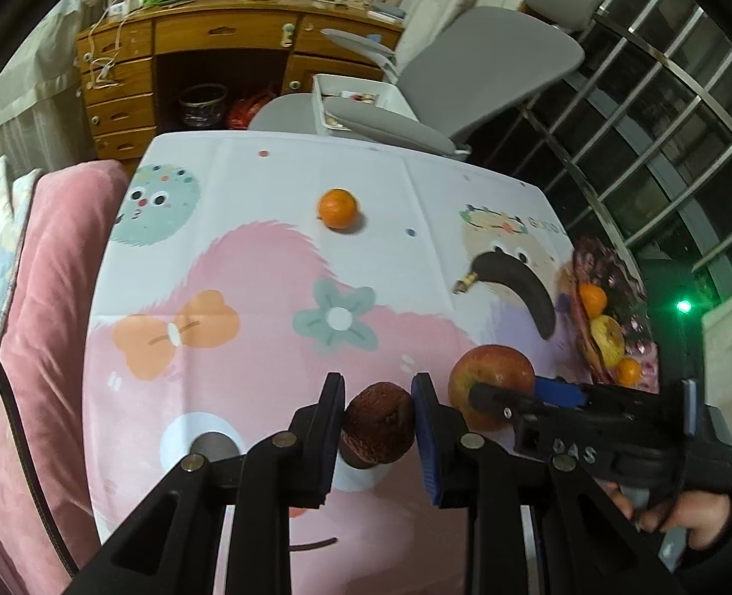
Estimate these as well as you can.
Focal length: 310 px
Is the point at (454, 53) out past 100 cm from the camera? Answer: No
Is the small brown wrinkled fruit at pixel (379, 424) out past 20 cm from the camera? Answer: No
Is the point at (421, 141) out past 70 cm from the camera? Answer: No
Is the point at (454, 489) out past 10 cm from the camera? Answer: No
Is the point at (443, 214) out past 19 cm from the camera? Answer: Yes
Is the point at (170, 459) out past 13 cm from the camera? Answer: Yes
